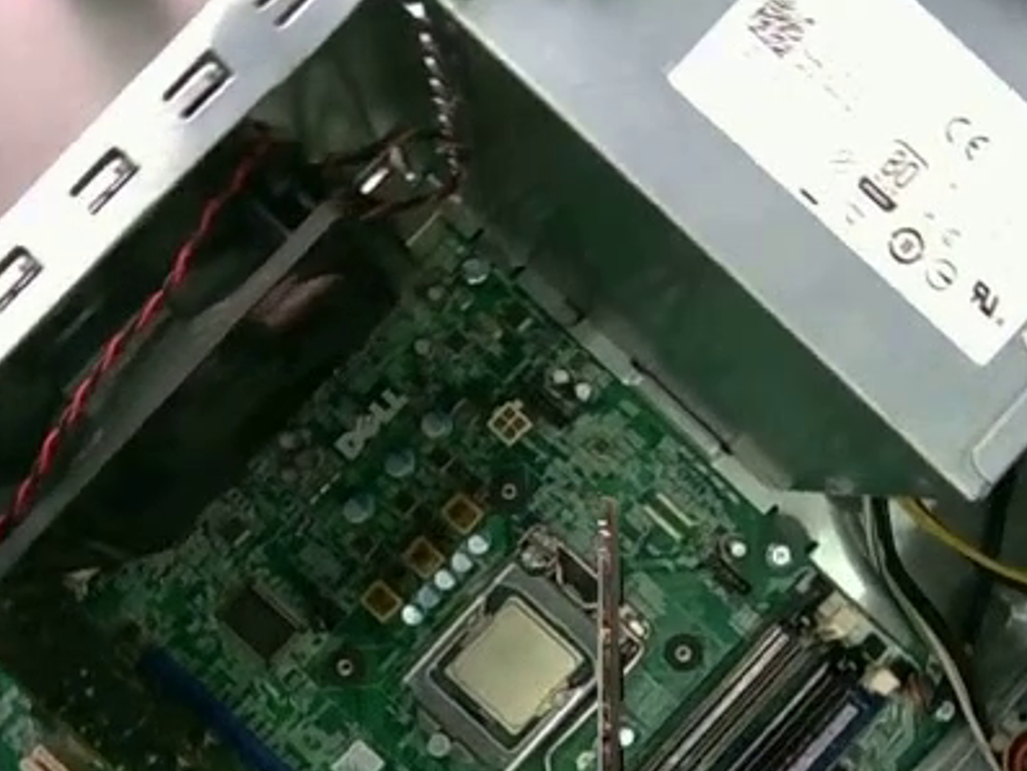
In the picture, would the motherboard near (316, 710) be moved right or left to get to the CPU socket?
Answer: right
Given that the motherboard near (316, 710) won't move, must the blue strip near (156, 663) go left or right to reach it?
Answer: right
Hey, can you tell me if the CPU socket is narrower than 30 millimetres? Return a boolean.
Answer: false
